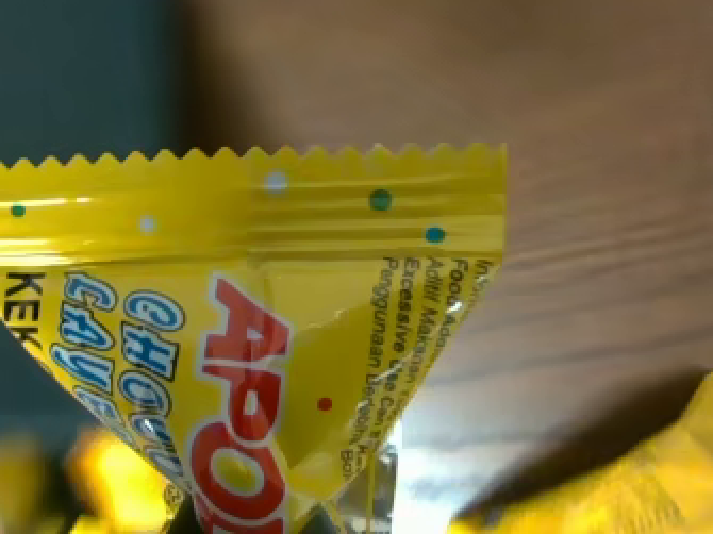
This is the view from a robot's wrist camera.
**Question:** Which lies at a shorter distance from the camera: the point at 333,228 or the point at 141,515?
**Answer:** the point at 333,228

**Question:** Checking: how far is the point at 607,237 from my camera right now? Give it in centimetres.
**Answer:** About 23.1 cm.

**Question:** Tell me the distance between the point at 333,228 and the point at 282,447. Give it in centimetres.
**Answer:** About 2.4 cm.

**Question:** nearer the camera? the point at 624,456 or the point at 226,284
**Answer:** The point at 226,284, by the look of it.

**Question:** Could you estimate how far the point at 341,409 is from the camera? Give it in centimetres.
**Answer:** It's 7.6 cm away.

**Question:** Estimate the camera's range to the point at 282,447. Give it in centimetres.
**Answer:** The camera is 7.4 cm from the point at 282,447.

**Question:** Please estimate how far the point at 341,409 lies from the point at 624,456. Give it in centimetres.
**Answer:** approx 18.3 cm

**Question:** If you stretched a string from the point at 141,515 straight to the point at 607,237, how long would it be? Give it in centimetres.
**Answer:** ~19.4 cm

